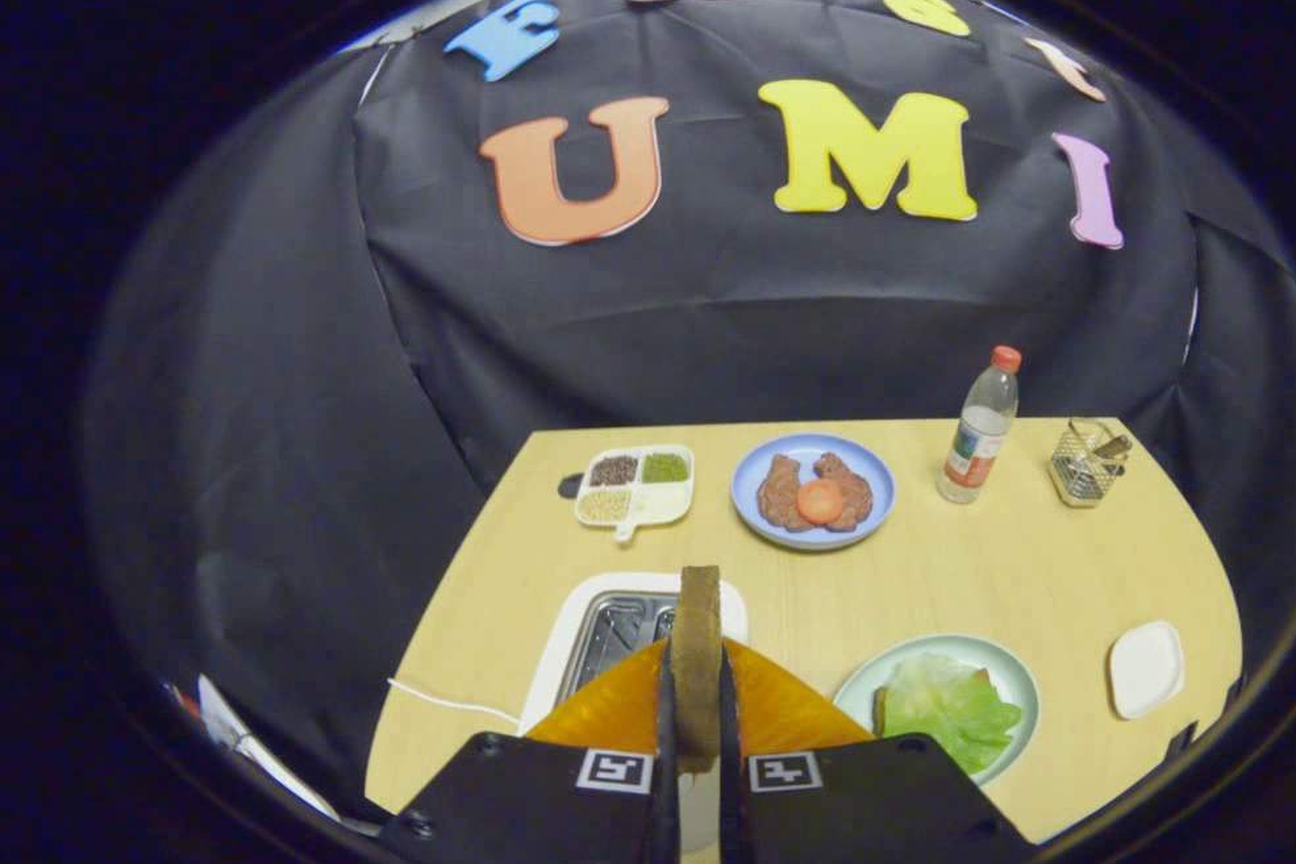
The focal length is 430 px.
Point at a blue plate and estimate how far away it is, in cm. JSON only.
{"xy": [803, 447], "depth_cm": 60.1}
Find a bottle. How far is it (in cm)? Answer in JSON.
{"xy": [990, 405], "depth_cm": 39.3}
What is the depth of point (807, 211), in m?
0.555
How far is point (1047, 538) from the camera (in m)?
0.405
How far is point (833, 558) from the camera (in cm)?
45.0
